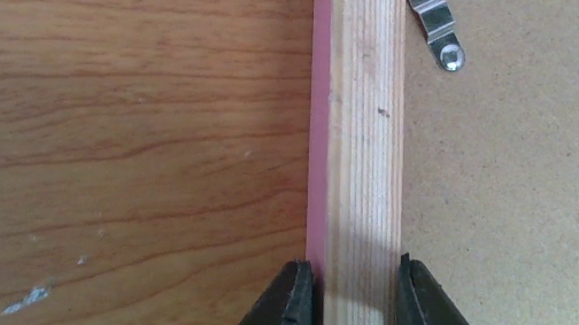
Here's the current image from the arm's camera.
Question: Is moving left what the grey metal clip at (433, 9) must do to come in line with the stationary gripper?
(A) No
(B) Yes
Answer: B

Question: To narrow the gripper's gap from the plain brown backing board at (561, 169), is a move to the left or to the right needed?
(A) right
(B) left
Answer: A

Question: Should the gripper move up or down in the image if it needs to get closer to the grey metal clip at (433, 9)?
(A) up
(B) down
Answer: A

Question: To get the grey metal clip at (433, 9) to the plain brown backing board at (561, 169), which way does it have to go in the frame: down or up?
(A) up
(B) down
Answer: B

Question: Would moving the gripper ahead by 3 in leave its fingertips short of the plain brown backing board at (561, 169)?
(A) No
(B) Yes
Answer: A

